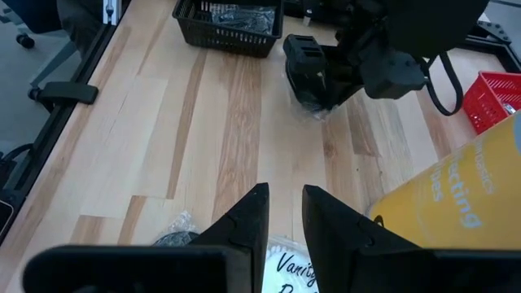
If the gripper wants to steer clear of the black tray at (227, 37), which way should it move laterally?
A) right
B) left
A)

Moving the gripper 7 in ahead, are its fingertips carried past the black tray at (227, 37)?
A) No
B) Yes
A)

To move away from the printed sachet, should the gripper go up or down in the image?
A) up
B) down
A)

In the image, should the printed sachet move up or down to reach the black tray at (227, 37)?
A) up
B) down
A)

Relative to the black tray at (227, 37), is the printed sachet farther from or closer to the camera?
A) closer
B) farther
A)

